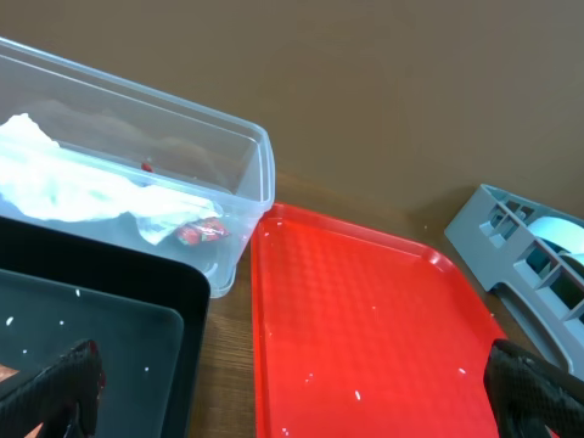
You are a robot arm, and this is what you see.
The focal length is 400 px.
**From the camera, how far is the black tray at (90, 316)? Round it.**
It's 28 cm away.

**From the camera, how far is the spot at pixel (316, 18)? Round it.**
It's 51 cm away.

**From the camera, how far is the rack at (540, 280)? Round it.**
It's 48 cm away.

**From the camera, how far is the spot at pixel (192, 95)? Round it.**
It's 55 cm away.

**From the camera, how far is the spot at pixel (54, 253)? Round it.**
It's 29 cm away.

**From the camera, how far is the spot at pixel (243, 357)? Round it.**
It's 31 cm away.

